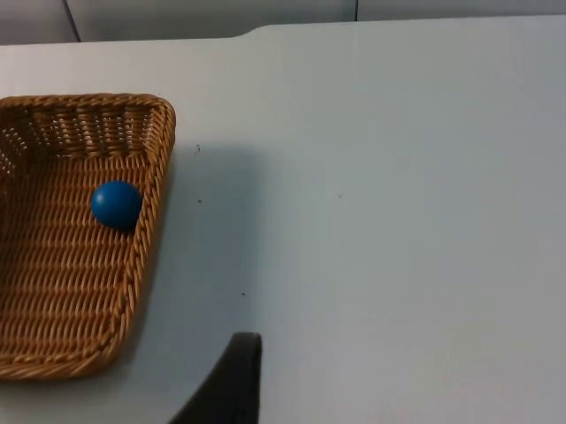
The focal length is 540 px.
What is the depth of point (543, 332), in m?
0.432
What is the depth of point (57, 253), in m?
0.487
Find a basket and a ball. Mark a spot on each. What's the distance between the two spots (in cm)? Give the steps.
Basket: at (146, 238), depth ≈ 43.5 cm
Ball: at (116, 204), depth ≈ 47.6 cm
Gap across the image ≈ 4.7 cm
Depth gap = 47.6 − 43.5 = 4.1 cm
Straight-line distance = √(gap across the image² + depth gap²) = √(4.7² + 4.1²) = 6.2 cm
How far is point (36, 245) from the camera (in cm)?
49.3
